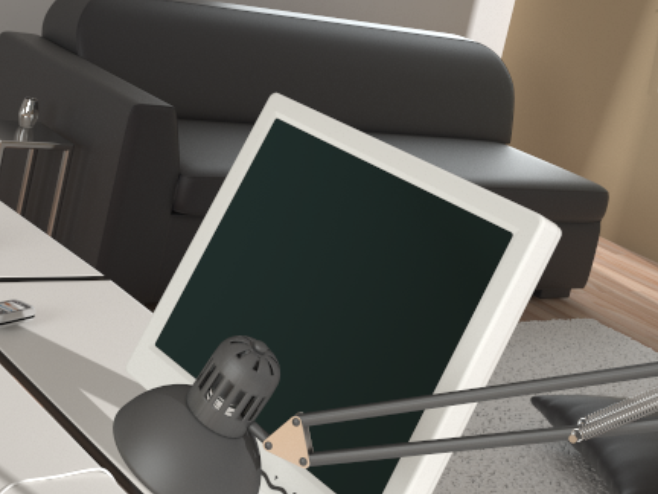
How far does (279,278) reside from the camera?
155 centimetres

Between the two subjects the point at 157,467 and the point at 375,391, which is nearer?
the point at 157,467

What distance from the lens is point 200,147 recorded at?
4207 mm

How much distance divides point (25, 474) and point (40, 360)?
1.04 feet

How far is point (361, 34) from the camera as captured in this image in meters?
5.15

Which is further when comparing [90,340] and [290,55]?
[290,55]

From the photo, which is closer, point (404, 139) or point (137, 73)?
point (137, 73)

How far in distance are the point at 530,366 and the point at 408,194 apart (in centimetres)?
299

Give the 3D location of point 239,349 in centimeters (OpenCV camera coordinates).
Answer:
(-7, 8, 113)

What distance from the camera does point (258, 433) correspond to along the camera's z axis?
1148mm

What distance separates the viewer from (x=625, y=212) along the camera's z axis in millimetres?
6392

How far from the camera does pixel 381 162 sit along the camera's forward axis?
150 cm

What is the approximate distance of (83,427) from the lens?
1672mm

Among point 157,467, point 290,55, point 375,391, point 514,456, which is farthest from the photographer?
point 290,55

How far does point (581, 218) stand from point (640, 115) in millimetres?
1390

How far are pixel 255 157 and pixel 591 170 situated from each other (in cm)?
508

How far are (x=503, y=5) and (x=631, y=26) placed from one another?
2.52 feet

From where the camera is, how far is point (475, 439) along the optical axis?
1.08 metres

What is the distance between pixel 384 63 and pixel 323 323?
12.4 ft

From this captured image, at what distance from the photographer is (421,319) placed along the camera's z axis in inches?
55.0

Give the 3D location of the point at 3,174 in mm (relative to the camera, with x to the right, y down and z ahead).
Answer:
(-1050, -231, 4334)

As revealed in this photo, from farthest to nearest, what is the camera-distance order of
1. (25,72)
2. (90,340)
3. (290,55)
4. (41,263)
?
(290,55) > (25,72) > (41,263) > (90,340)

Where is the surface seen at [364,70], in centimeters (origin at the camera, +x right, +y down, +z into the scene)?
(14, -67, 509)
